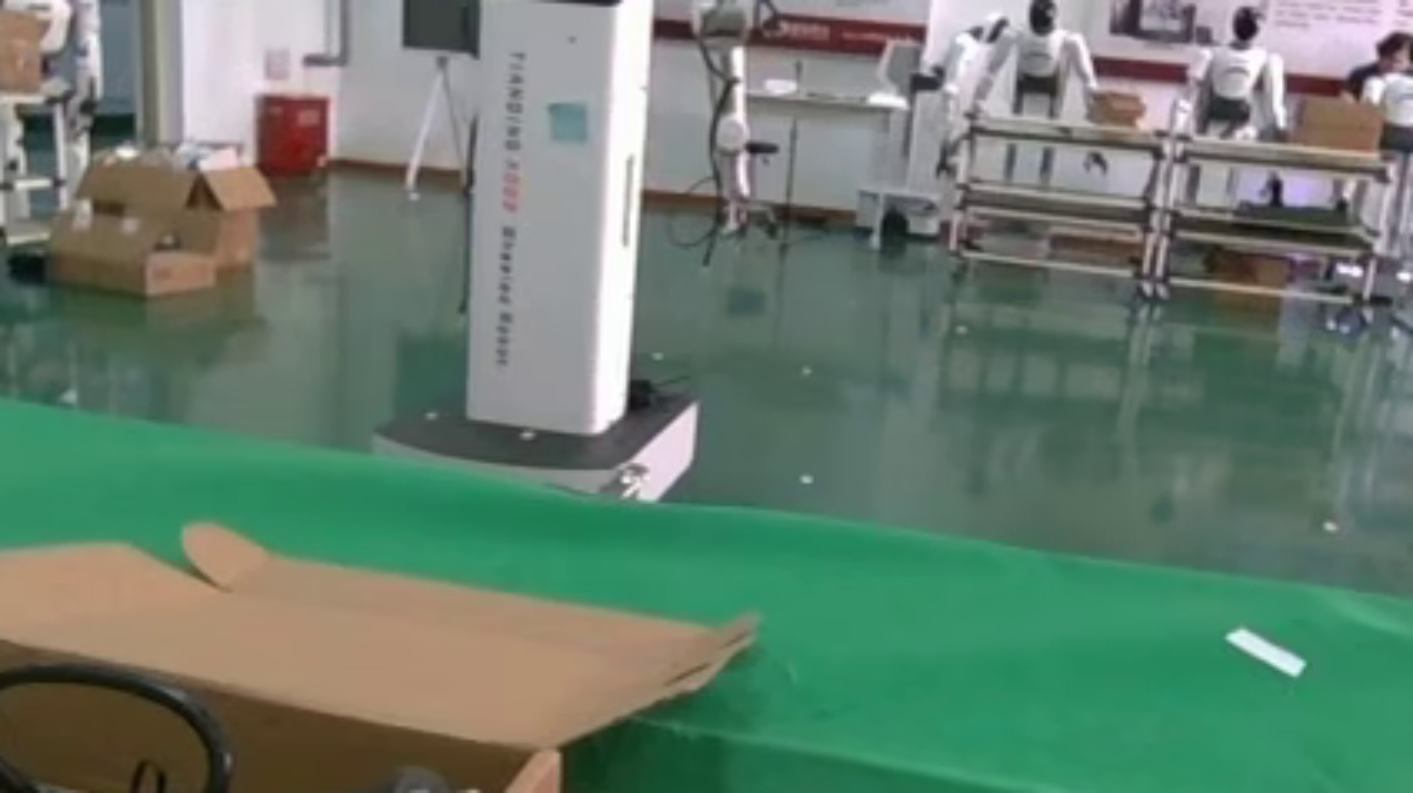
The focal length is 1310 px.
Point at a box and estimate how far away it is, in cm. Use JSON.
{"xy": [1328, 118], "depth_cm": 563.2}
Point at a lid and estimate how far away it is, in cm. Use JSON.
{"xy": [411, 651], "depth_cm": 56.5}
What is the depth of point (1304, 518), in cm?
333.0
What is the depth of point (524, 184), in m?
2.52
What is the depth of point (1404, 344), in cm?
534.6
